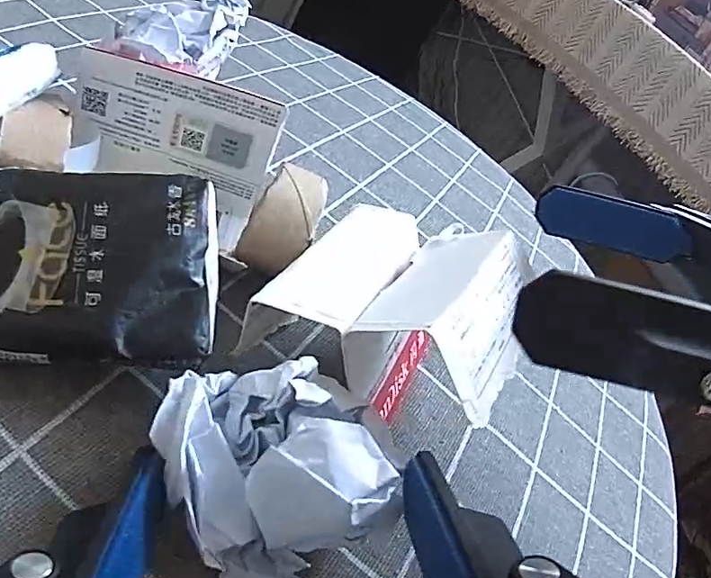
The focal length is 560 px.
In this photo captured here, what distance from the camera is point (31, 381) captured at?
124mm

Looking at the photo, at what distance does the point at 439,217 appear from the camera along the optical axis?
11.54 inches

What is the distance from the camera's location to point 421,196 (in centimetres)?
29.9

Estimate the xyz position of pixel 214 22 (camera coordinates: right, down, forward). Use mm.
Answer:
(-46, -94, 174)

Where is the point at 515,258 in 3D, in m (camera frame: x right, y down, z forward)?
(0.052, -0.010, 0.175)

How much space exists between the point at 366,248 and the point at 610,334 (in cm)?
9.2

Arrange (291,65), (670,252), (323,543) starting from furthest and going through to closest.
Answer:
(291,65) → (670,252) → (323,543)

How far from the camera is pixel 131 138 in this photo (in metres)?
0.179

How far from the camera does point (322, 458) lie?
0.109 metres

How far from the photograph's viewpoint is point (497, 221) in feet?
1.080

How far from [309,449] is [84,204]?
0.275 feet

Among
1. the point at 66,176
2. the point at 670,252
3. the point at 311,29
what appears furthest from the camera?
the point at 311,29

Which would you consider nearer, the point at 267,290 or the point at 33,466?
the point at 33,466

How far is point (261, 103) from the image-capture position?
0.171 m

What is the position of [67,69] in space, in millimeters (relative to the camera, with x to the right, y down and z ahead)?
(-135, -109, 226)

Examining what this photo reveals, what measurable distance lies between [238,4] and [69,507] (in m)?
0.175

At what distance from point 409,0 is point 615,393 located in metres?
1.557

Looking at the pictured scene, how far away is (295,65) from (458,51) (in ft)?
4.720

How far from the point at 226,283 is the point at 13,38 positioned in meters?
0.186

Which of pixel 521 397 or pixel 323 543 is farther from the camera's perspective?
pixel 521 397

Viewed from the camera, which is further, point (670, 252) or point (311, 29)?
point (311, 29)

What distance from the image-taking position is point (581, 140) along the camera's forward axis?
1124 mm

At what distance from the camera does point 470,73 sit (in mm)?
1577
